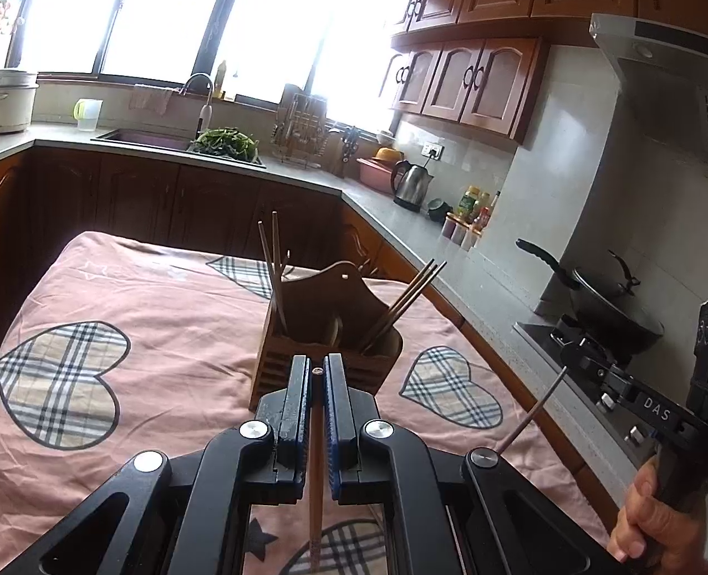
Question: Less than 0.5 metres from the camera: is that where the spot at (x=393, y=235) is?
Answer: no

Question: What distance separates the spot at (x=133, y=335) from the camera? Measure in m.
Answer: approximately 0.389 metres

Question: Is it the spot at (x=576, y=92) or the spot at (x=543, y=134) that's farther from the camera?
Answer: the spot at (x=543, y=134)

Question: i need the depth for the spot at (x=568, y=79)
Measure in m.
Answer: approximately 0.813 metres

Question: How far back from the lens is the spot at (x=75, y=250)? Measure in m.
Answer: approximately 0.474 metres

